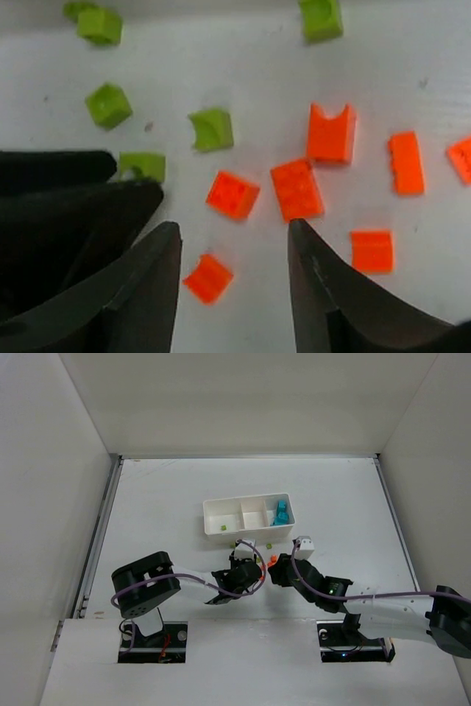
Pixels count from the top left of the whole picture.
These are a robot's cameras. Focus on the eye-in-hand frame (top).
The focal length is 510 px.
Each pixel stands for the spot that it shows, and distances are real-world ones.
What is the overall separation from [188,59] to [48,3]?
10.1 cm

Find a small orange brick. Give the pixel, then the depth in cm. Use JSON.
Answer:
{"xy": [208, 278], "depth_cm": 22.5}

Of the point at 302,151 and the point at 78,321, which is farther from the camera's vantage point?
the point at 302,151

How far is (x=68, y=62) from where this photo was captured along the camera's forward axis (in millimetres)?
276

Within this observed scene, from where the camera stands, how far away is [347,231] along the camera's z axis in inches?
8.17

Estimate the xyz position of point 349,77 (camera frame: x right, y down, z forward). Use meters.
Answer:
(0.049, -0.042, 0.213)

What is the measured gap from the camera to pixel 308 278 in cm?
9.8

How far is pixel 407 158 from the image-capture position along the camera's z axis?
194 mm

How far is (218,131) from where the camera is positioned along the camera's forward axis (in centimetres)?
22.2

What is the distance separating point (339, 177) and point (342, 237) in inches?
0.98

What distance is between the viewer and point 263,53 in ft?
0.756

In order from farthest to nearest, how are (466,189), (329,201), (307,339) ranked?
(329,201), (466,189), (307,339)

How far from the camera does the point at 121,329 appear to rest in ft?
0.272

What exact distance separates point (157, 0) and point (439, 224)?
173mm

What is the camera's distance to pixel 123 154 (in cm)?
23.8

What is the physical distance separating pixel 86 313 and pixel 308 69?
6.48 inches

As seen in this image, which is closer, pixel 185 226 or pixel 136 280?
pixel 136 280

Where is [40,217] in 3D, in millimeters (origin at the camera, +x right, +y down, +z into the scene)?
(-65, 14, 171)
